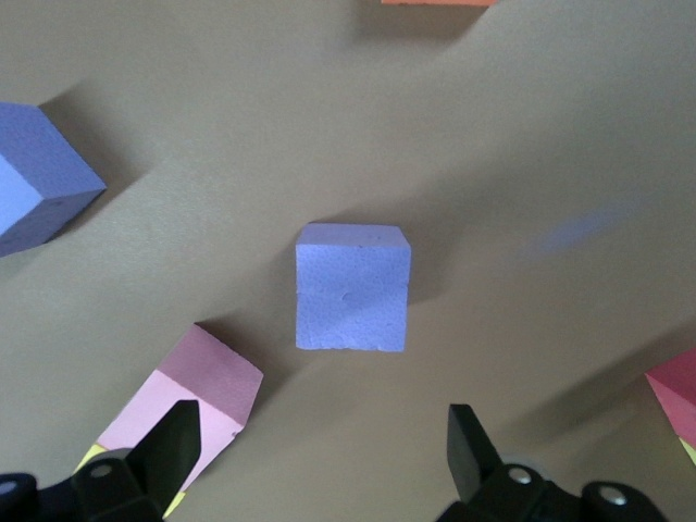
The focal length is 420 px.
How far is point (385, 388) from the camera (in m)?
0.302
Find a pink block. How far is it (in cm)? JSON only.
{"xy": [672, 380], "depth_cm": 28.8}
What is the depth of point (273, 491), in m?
0.326
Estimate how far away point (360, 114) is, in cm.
25.0
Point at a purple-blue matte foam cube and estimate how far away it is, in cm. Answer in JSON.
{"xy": [353, 266], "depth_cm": 21.4}
